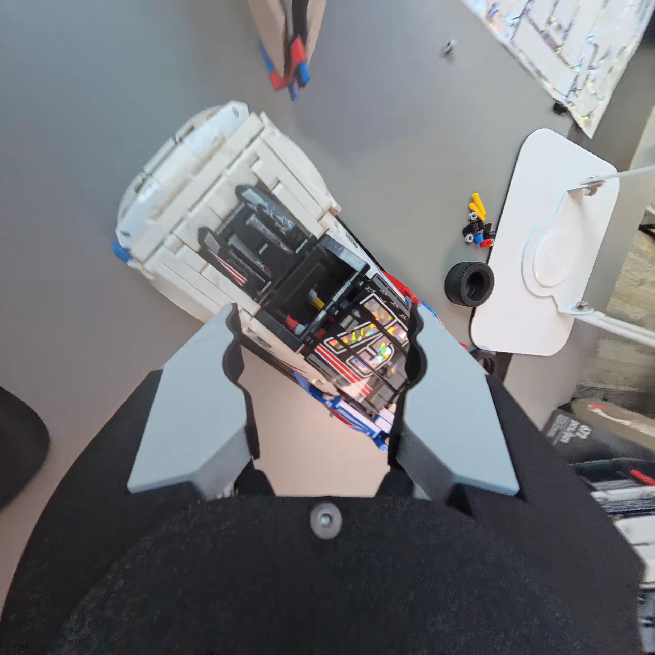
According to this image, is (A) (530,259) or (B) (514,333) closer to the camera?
(A) (530,259)

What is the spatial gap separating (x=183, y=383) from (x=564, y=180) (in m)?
0.399

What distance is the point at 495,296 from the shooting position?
11.74 inches

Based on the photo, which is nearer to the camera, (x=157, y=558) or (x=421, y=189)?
(x=157, y=558)

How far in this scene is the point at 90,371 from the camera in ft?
0.635

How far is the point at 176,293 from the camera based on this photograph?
162 mm

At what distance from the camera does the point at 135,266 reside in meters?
0.155

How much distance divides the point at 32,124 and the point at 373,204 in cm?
22.0

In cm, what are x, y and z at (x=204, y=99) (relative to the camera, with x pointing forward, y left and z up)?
(17.8, 8.0, 14.8)

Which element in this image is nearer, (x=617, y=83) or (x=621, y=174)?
(x=621, y=174)

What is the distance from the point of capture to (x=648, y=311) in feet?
5.508

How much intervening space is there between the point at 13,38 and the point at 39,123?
1.52 inches

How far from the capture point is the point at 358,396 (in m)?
0.191

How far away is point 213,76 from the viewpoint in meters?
0.177

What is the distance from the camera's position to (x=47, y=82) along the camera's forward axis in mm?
154

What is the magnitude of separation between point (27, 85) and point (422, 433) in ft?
0.856

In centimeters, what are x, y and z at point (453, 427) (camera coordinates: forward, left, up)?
(7.1, -3.2, -2.6)

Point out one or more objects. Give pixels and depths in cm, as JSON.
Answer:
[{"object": "pin", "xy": [304, 72], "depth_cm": 15.8}]
